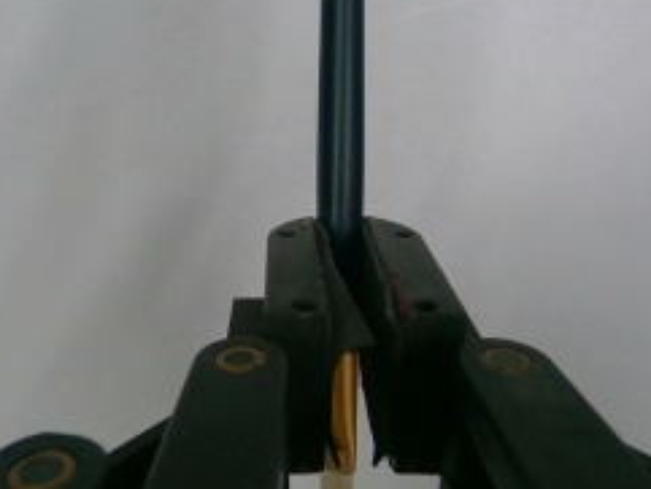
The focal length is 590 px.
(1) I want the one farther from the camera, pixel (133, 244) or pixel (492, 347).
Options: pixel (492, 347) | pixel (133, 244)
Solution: pixel (133, 244)
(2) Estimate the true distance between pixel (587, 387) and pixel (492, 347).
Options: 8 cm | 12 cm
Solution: 12 cm
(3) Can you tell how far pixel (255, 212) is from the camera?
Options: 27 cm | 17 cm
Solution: 17 cm
